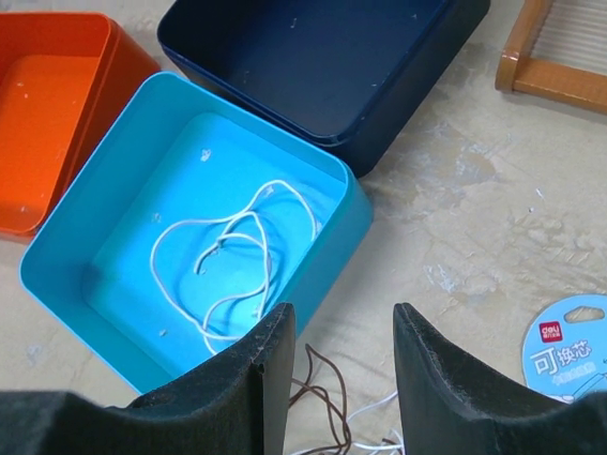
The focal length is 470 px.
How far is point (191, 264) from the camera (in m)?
0.350
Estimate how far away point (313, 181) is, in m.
0.340
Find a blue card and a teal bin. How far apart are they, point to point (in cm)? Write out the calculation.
Blue card: pixel (596, 347), depth ≈ 26.9 cm
Teal bin: pixel (121, 214), depth ≈ 37.4 cm
Difference across the image ≈ 33.9 cm
Depth difference = 37.4 - 26.9 = 10.5 cm
Straight-line distance = sqrt(difference across the image^2 + depth difference^2) = sqrt(33.9^2 + 10.5^2) = 35.5 cm
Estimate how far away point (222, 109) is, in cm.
33.8
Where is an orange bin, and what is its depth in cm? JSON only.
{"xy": [14, 119], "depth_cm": 43.7}
